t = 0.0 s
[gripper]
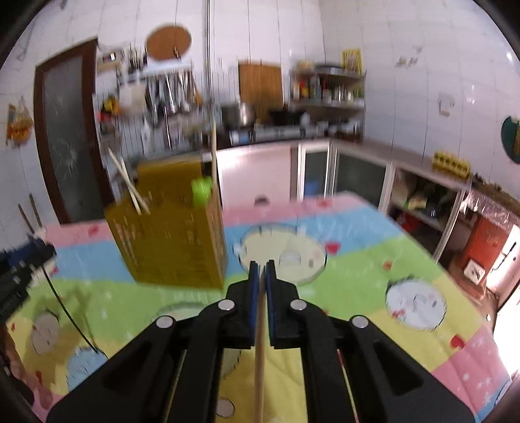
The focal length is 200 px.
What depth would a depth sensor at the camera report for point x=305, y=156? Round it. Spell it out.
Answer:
One hundred forty centimetres.
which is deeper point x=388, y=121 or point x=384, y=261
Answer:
Point x=388, y=121.
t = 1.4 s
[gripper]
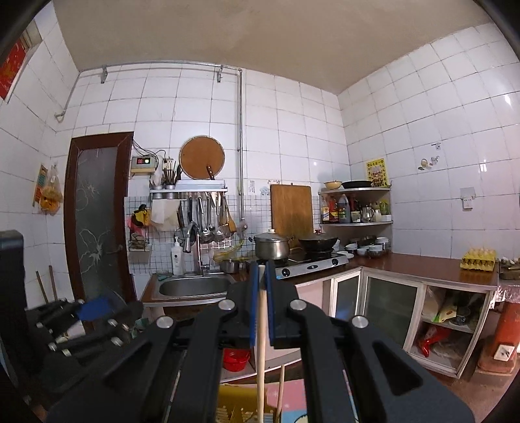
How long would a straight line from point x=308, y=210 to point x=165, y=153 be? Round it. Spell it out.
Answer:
One hundred thirty-eight centimetres.
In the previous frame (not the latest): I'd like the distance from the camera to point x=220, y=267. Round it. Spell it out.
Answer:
Twenty-seven centimetres.
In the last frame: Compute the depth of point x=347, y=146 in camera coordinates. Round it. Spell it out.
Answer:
Two hundred nineteen centimetres.
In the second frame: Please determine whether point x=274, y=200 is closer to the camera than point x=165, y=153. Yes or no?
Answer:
No.
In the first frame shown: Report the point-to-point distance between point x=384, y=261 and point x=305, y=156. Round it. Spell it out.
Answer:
One hundred twenty-four centimetres.
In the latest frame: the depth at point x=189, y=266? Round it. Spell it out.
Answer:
One hundred forty-four centimetres.
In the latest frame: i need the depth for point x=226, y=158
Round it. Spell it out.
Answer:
One hundred sixty-one centimetres.
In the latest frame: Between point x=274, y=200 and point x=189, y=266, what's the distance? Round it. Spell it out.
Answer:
Ninety-one centimetres.
